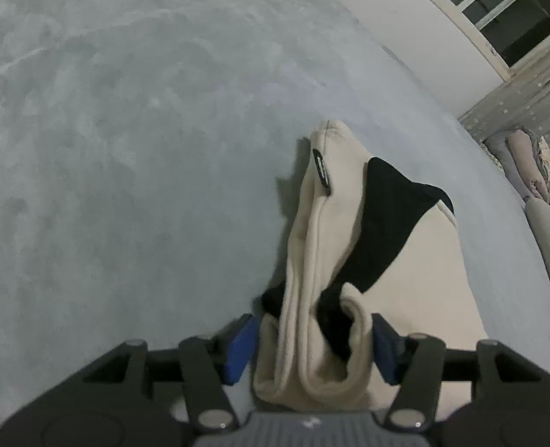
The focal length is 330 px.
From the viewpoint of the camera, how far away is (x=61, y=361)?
96 millimetres

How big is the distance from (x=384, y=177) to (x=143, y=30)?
24.3 cm

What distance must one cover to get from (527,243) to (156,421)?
3.646 feet

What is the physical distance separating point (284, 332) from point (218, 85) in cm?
20.8

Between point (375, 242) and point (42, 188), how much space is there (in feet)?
0.622

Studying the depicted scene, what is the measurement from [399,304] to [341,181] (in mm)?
91

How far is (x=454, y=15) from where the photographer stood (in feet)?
5.568

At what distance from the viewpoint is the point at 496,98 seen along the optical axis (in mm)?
1846

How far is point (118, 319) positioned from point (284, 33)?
0.479 metres

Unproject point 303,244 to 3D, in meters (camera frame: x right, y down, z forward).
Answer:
(0.016, 0.011, 0.177)

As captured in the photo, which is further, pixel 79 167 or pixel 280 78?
pixel 280 78

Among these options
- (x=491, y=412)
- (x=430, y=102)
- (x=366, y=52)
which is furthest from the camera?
(x=430, y=102)

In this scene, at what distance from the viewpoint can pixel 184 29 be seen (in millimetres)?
272

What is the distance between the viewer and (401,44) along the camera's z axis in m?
1.936

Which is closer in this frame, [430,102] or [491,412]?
[491,412]

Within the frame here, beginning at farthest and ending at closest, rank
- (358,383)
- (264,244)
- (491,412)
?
(264,244)
(358,383)
(491,412)

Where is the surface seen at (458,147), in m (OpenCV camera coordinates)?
(0.517, -0.227, 0.802)

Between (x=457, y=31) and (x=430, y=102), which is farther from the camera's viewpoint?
(x=457, y=31)

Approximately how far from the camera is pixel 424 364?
7.7 centimetres

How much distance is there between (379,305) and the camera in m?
0.166

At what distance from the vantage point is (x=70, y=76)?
164 mm

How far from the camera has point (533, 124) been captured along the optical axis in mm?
1830

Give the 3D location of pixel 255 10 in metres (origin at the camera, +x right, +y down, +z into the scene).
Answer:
(-0.041, -0.341, 0.439)
